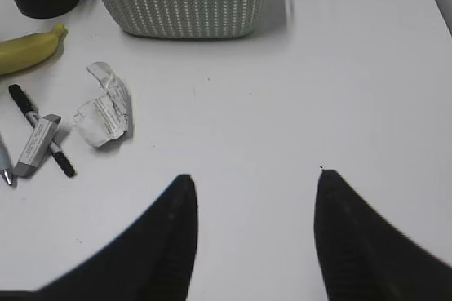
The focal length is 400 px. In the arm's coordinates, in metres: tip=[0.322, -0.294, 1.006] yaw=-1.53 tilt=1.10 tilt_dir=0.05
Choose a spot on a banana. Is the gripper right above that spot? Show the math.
Banana: at (22, 52)
Going straight down, the gripper lands: below the picture
Offset right in the picture: about -0.251 m
Offset up in the picture: about 0.278 m
Picture right, in the arm's axes = (cos(yaw), sin(yaw)) = (cos(-1.53), sin(-1.53)) = (0.041, -0.999)
Picture up, in the arm's axes = (-sin(yaw), cos(yaw)) = (0.999, 0.041)
Move = offset right * picture right + offset up * picture up = -0.251 * (0.041, -0.999) + 0.278 * (0.999, 0.041) = (0.267, 0.262) m
New position = tip + move = (0.322, -0.294) + (0.267, 0.262) = (0.589, -0.032) m
Distance to move = sqrt(0.267^2 + 0.262^2) = 0.374 m
Lined up (within 0.02 m)? 0.374 >= 0.02, so no
